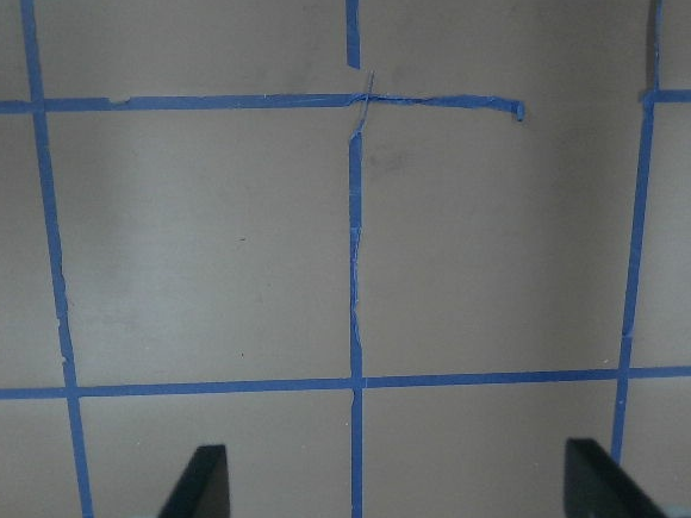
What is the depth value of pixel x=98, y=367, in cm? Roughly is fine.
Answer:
47 cm.
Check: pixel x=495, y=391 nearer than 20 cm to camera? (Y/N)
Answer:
N.
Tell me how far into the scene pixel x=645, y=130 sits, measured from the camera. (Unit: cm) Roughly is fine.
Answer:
45 cm.
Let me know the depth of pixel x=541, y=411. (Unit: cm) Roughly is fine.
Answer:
50 cm.
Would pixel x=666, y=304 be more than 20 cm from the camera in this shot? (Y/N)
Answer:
Y.
